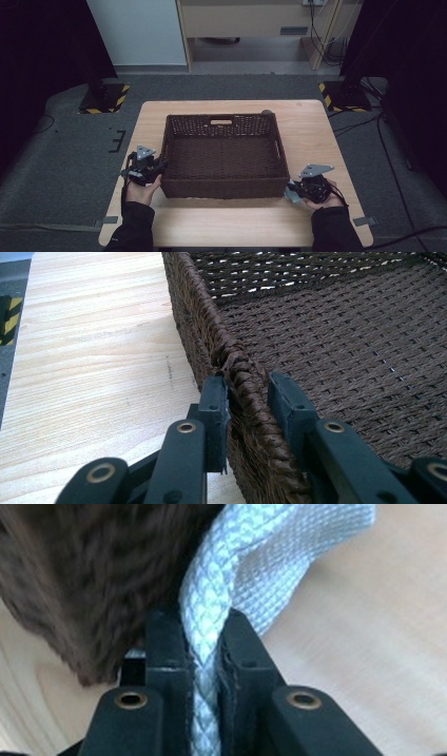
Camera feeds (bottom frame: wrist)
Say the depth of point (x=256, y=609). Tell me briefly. 133 millimetres from the camera.
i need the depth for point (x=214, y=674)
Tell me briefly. Looks like 88 millimetres.
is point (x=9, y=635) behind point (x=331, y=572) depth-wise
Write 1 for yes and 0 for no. 0
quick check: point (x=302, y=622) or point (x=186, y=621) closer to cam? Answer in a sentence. Point (x=186, y=621) is closest.
